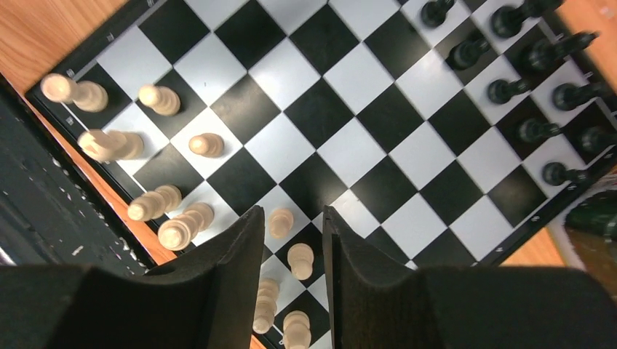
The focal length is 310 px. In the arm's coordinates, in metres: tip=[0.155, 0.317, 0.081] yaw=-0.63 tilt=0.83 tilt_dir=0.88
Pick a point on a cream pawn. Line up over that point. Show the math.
Cream pawn: pixel (279, 222)
Going straight down, the gripper lands at: (291, 201)
Offset right in the image: about -0.008 m
Offset up in the image: about -0.011 m
Image right, in the arm's axes = (cos(yaw), sin(yaw)) = (cos(-0.63), sin(-0.63)) = (0.808, -0.589)
Image up, in the arm's axes = (-sin(yaw), cos(yaw)) = (0.589, 0.808)
Move = offset right * image right + offset up * image up = -0.008 * (0.808, -0.589) + (-0.011) * (0.589, 0.808) = (-0.013, -0.004) m
New position = tip + move = (0.155, 0.317) + (-0.013, -0.004) = (0.142, 0.313) m
Distance to move = sqrt((-0.013)^2 + (-0.004)^2) = 0.014 m
Lined up before moving (within 0.02 m)? 0.014 < 0.02, so yes
